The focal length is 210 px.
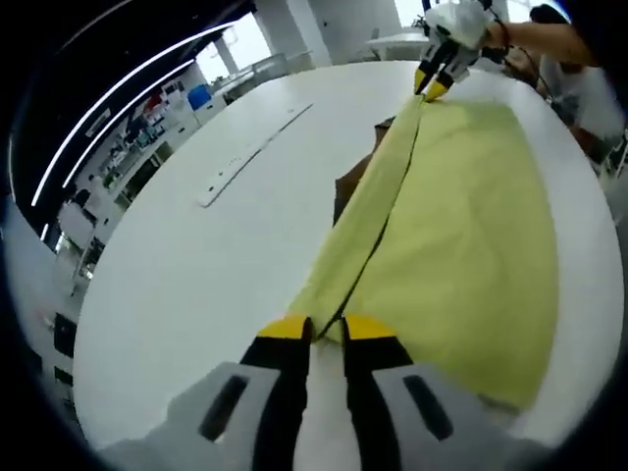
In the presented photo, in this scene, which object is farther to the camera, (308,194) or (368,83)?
(368,83)

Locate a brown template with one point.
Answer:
(350, 184)

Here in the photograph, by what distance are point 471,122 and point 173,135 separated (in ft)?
7.588

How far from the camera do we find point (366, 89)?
0.359 metres

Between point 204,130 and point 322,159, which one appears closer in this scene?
point 322,159

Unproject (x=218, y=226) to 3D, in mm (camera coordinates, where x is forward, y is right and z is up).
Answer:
(230, -128, 7)

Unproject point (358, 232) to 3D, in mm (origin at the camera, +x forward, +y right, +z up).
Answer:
(152, 26, 0)

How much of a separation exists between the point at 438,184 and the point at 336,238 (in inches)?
4.08

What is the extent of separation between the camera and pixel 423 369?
0.058 meters

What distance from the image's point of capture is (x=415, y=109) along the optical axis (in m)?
0.239

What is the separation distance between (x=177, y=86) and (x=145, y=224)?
205.47 inches

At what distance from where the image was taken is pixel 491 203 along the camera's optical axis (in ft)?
0.435

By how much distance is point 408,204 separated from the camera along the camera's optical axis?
0.519 ft

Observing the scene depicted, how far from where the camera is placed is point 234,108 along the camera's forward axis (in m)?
0.662

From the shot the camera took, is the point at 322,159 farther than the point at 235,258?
Yes

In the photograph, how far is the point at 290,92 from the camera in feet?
1.669

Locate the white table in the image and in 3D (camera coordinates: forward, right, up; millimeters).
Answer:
(196,265), at (204, -145, -38)

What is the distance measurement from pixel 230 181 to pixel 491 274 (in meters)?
0.331

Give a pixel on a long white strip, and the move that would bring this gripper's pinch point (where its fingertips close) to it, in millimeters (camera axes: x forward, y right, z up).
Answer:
(251, 158), offset (183, -113, 170)

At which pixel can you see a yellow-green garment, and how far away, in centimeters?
[471, 235], 12.5 centimeters

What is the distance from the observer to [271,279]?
164 millimetres
